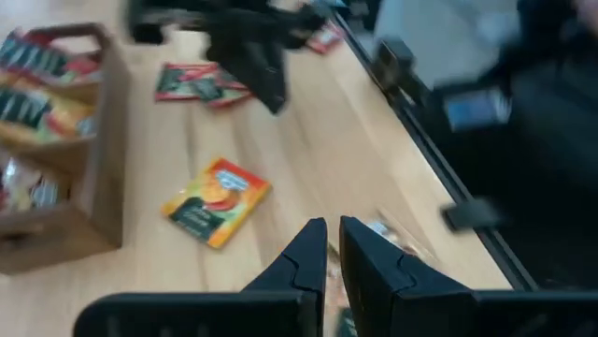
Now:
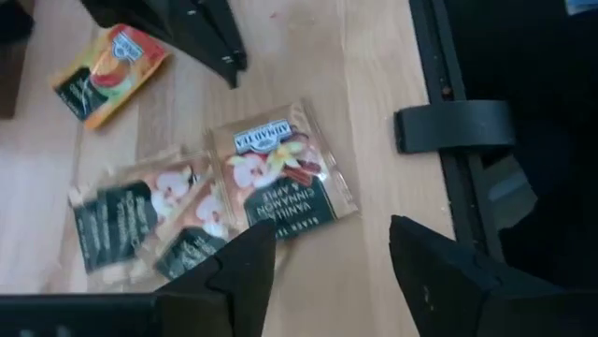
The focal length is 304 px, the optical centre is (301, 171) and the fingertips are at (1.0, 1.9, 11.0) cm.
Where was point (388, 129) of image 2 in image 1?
[439, 219]
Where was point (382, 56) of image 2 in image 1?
[415, 176]
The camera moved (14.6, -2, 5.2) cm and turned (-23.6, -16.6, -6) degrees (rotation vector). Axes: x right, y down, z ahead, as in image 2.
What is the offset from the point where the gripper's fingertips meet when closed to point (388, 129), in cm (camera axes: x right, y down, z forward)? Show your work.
Match in image 1: (439, 219)
Lens distortion: small
Without the rotation = (439, 219) rotated by (23.6, 16.6, 6) degrees = (568, 111)
Disparity in x = 568 − 388 = 180 px
Pixels from centre = 568 − 301 = 267 px
Depth = (focal length × move right − pixels from centre × move ahead) ÷ disparity = (304 × 14.6 − 267 × 5.2) ÷ 180 = (4438.4 − 1388.4) ÷ 180 = 3050 ÷ 180 = 16.9 cm
Right of the camera = (x − centre x) × depth ÷ focal length = (388 − 301) × 16.9 ÷ 304 = 4.8 cm
Down from the camera = (y − centre y) × depth ÷ focal length = (129 − 171) × 16.9 ÷ 304 = -2.3 cm
Offset = (right, down, depth) − fingertips = (4.8, -2.3, 16.9) − (1.0, 1.9, 11.0) = (3.8, -4.2, 5.9) cm
Would the fingertips close on that exact spot? no
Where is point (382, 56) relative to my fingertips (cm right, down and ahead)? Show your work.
Match in image 1: (415, 176)
Lens distortion: small
Without the rotation = (415, 176) rotated by (23.6, 16.6, 6) degrees = (554, 53)
Disparity in x = 554 − 382 = 172 px
Pixels from centre = 554 − 301 = 253 px
Depth = (focal length × move right − pixels from centre × move ahead) ÷ disparity = (304 × 14.6 − 253 × 5.2) ÷ 172 = (4438.4 − 1315.6) ÷ 172 = 3122.8 ÷ 172 = 18.2 cm
Right of the camera = (x − centre x) × depth ÷ focal length = (382 − 301) × 18.2 ÷ 304 = 4.8 cm
Down from the camera = (y − centre y) × depth ÷ focal length = (56 − 171) × 18.2 ÷ 304 = -6.9 cm
Offset = (right, down, depth) − fingertips = (4.8, -6.9, 18.2) − (1.0, 1.9, 11.0) = (3.8, -8.8, 7.2) cm
Would the fingertips close on that exact spot? no
